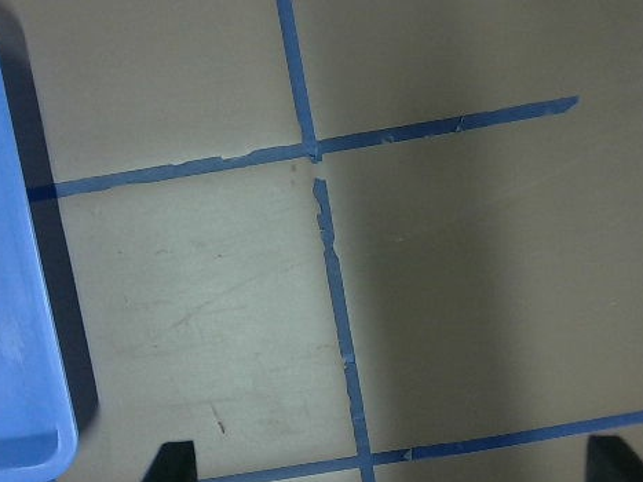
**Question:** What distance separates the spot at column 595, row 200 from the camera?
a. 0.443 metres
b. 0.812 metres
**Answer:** a. 0.443 metres

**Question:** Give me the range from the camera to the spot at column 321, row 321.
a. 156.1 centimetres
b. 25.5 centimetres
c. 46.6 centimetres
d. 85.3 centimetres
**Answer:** c. 46.6 centimetres

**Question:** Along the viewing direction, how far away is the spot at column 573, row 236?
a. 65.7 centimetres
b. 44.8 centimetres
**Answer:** b. 44.8 centimetres

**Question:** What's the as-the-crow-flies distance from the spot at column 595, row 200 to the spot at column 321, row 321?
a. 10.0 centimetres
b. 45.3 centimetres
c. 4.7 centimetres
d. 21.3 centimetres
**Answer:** d. 21.3 centimetres

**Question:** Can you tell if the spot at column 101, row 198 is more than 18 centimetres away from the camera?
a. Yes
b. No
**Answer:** a. Yes

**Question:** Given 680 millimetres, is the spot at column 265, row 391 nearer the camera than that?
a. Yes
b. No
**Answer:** a. Yes

